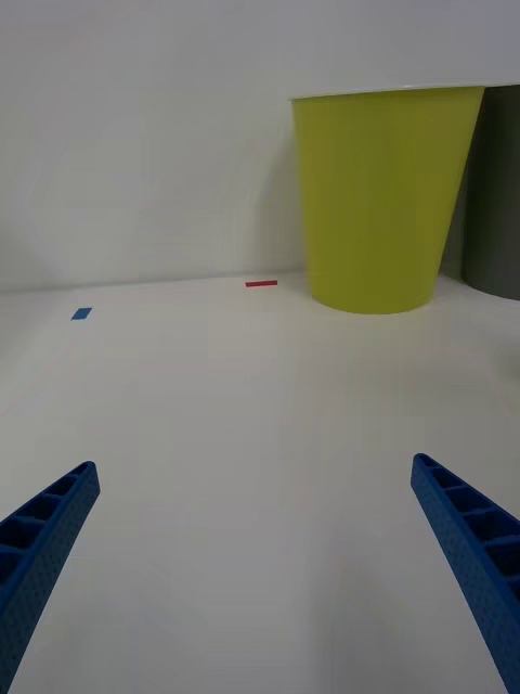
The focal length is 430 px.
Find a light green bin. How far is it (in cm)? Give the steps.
Pixel: (381, 201)
Endpoints: (387, 91), (405, 311)
Size in pixels = √((405 − 387)² + (311 − 91)²) = 221 px
Real size ≈ 23.5 cm
Distance from the camera = focal length × real size / size in pixels = 430 × 23.5 / 221 = 45.7 cm
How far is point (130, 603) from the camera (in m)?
0.22
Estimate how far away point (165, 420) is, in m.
0.36
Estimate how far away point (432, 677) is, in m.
0.18
